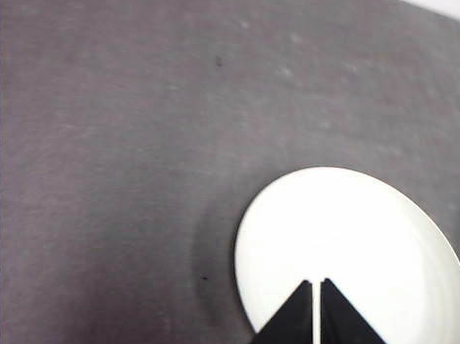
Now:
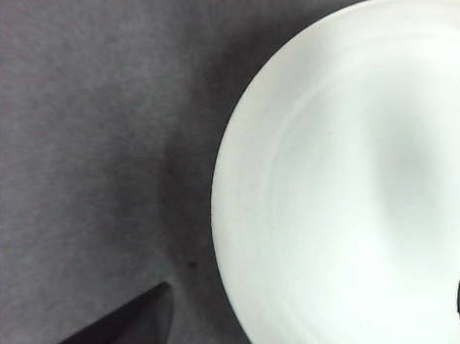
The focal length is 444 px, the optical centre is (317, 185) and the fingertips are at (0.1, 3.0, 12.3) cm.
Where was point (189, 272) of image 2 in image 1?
[202, 282]
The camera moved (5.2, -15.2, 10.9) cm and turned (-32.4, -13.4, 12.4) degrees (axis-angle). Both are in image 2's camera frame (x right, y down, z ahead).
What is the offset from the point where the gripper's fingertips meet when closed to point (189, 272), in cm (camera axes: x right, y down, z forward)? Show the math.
Match in image 1: (202, 282)
Lens distortion: small
Without the rotation = (202, 282) rotated by (32.4, 13.4, -12.4) degrees = (304, 36)
Disparity in y = 36 - 272 = -236 px
Pixels from centre = 36 - 185 = -149 px
Depth = (focal length × move down - pixels from centre × move ahead) / disparity = (444 × (-15.2) - (-149) × 10.9) / (-236) = (-6748.8 - (-1624.1)) / (-236) = -5124.7 / (-236) = 21.7 cm
Right of the camera = (x - centre x) × depth / focal length = (189 - 317) × 21.7 / 444 = -6.3 cm
Down from the camera = (y - centre y) × depth / focal length = (272 - 185) × 21.7 / 444 = 4.3 cm
From the fingertips = (right, down, depth) - fingertips = (-6.3, 4.3, 21.7) - (0.1, 3.0, 12.3) = (-6.4, 1.3, 9.4) cm
Is that point where the fingertips would close? no
